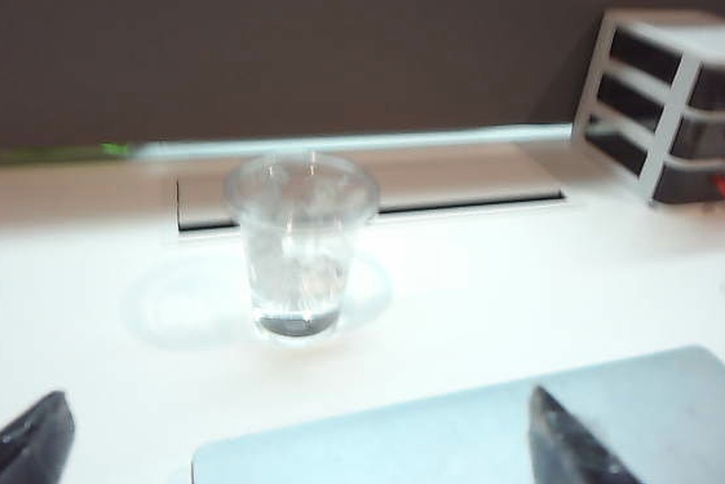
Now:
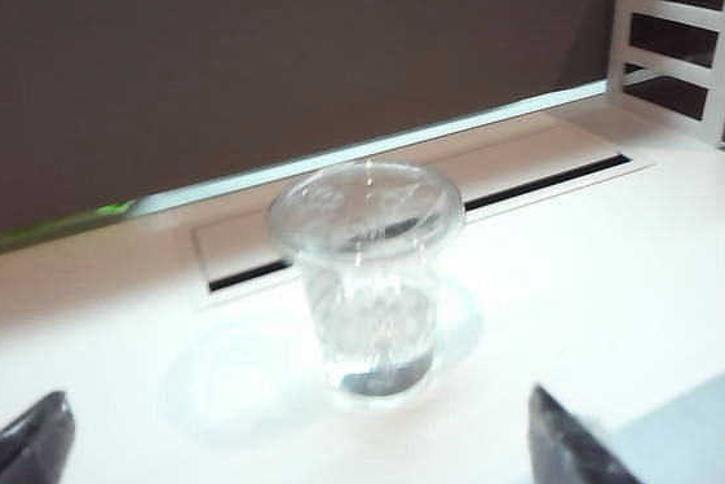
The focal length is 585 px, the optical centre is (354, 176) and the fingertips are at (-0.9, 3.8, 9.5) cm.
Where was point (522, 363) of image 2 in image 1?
[416, 333]
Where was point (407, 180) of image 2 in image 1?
[342, 174]
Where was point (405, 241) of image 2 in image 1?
[326, 219]
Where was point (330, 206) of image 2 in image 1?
[276, 183]
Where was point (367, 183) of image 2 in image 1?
[310, 170]
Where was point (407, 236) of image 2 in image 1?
[329, 215]
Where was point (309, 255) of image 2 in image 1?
[251, 218]
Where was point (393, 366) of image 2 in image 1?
[300, 314]
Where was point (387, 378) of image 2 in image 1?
[294, 323]
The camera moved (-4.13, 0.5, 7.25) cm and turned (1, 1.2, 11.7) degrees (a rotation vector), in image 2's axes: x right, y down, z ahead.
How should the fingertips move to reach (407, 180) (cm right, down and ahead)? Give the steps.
In image 1: (342, 174)
Lens distortion: small
Without the rotation = (342, 174) rotated by (-1, -1.2, -11.7) degrees = (331, 188)
Disparity in x = 331 - 407 = -76 px
Pixels from centre = 331 - 354 = -23 px
Depth = (focal length * move right - pixels from centre * move ahead) / disparity = (585 * (-4.13) - (-23) * 7.25) / (-76) = (-2416.05 - (-166.75)) / (-76) = -2249.3 / (-76) = 29.6 cm
Right of the camera = (x - centre x) * depth / focal length = (407 - 354) * 29.6 / 585 = 2.7 cm
Down from the camera = (y - centre y) * depth / focal length = (180 - 176) * 29.6 / 585 = 0.2 cm
Offset = (right, down, depth) - fingertips = (2.7, 0.2, 29.6) - (-0.9, 3.8, 9.5) = (3.6, -3.6, 20.1) cm
Between the fingers? no
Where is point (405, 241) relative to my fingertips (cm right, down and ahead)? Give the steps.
In image 1: (326, 219)
Lens distortion: small
Without the rotation = (326, 219) rotated by (-1, -1.2, -11.7) degrees = (324, 235)
Disparity in x = 324 - 405 = -81 px
Pixels from centre = 324 - 354 = -30 px
Depth = (focal length * move right - pixels from centre * move ahead) / disparity = (585 * (-4.13) - (-30) * 7.25) / (-81) = (-2416.05 - (-217.5)) / (-81) = -2198.55 / (-81) = 27.1 cm
Right of the camera = (x - centre x) * depth / focal length = (405 - 354) * 27.1 / 585 = 2.4 cm
Down from the camera = (y - centre y) * depth / focal length = (241 - 176) * 27.1 / 585 = 3.0 cm
Offset = (right, down, depth) - fingertips = (2.4, 3.0, 27.1) - (-0.9, 3.8, 9.5) = (3.3, -0.8, 17.6) cm
Between the fingers? no
